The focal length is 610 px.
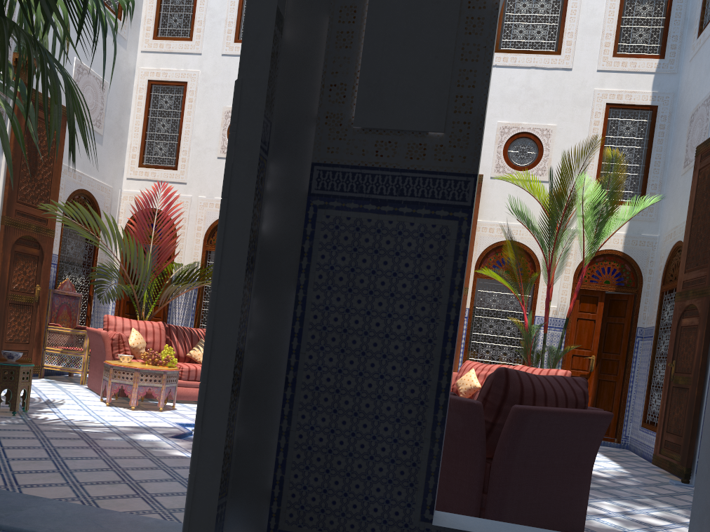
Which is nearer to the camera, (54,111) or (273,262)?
(273,262)

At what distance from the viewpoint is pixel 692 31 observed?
607 centimetres

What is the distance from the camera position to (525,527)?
1557mm

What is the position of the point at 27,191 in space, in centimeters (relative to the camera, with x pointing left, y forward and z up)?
(286, 553, 64)

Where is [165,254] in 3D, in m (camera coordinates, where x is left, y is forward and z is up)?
(1.81, 5.94, 0.11)

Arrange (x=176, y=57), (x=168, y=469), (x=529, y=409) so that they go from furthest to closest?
(x=176, y=57) → (x=168, y=469) → (x=529, y=409)

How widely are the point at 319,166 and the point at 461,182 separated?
1.33 ft

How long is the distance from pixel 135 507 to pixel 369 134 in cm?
153

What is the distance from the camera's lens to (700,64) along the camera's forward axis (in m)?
5.65

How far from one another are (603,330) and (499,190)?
175 cm

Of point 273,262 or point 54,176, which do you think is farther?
point 54,176

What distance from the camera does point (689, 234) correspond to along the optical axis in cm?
476

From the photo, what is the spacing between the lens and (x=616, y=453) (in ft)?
17.7

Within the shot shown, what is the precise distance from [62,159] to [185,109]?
1633mm

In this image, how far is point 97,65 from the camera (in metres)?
6.61

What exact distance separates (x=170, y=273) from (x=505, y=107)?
381cm

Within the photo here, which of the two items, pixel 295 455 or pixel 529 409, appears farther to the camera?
pixel 529 409

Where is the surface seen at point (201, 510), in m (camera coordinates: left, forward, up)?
(0.38, 1.45, -0.60)

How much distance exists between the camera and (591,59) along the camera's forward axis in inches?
252

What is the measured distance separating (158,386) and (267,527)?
124 inches

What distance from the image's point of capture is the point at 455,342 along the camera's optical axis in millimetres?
1679

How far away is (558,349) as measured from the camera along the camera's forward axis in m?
5.27

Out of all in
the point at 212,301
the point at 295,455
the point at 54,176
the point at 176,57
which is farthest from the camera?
the point at 176,57
